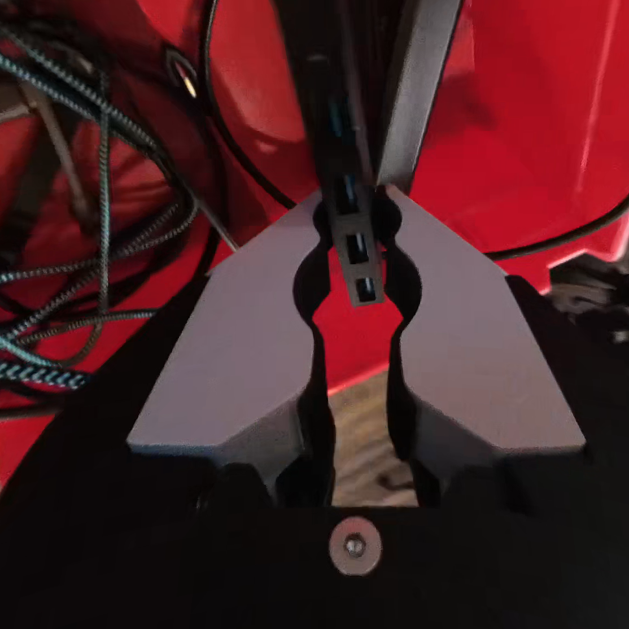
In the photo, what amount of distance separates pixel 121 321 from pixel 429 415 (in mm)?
193

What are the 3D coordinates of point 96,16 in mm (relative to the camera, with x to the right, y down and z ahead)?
(-74, -102, 147)

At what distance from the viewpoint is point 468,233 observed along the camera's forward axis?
0.207 meters

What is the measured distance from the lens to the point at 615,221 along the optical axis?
0.169m

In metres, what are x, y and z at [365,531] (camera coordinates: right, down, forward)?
(0.006, 0.024, 0.057)

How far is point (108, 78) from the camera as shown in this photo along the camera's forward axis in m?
0.151

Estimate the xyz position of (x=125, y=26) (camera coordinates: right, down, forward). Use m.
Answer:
(-0.067, -0.103, 0.153)

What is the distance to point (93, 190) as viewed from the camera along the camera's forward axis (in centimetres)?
20.5

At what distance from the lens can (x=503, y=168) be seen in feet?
0.690

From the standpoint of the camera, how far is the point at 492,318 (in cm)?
8.4

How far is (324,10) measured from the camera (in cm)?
6.8

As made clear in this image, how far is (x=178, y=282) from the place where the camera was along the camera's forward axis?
0.775 ft

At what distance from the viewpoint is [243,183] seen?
221mm

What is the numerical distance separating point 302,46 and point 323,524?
7.2 cm
